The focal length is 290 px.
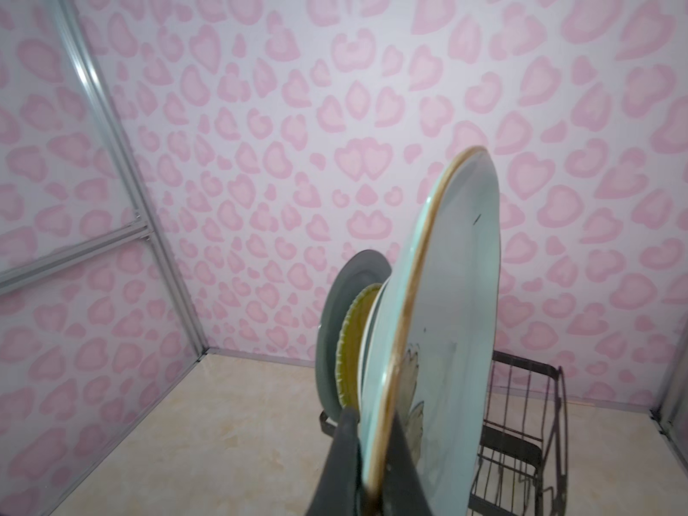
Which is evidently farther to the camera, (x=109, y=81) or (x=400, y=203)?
(x=109, y=81)

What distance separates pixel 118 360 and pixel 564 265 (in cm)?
104.1

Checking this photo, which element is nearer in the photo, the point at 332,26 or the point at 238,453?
the point at 332,26

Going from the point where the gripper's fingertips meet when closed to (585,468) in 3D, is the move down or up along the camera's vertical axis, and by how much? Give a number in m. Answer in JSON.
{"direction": "down", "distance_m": 0.298}

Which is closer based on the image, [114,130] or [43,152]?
[43,152]

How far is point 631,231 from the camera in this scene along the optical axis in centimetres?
45.8

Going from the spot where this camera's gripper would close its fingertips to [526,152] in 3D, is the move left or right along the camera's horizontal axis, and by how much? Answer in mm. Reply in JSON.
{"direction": "right", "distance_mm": 307}

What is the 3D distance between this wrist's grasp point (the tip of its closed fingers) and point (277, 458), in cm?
61.9

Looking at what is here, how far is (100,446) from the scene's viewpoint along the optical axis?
73.7 centimetres

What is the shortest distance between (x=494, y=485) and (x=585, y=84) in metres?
0.623

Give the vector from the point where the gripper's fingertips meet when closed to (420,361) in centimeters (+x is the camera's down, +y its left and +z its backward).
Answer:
(-1.1, -2.5, -2.3)

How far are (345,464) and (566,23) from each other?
59.0 cm

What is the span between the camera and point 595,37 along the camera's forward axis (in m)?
0.391

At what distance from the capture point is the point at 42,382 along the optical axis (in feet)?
2.115

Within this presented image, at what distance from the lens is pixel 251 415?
0.701 metres

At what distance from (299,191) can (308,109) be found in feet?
0.519

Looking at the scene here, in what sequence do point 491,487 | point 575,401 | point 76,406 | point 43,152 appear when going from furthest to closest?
point 76,406, point 43,152, point 575,401, point 491,487

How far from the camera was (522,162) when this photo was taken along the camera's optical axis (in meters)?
0.482

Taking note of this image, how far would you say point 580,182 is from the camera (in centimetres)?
46.0

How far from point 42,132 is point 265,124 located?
446mm

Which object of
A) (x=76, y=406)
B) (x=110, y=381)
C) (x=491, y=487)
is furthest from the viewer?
(x=110, y=381)

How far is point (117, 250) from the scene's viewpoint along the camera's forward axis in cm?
76.8

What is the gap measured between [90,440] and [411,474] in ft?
3.137

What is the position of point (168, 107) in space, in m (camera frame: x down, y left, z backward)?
(-0.316, 0.389, -0.682)

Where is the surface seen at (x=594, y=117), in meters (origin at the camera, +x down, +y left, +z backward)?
(-0.206, -0.392, -0.423)

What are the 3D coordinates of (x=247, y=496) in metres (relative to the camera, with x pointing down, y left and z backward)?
(0.412, 0.175, -0.547)

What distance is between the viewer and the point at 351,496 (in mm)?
60
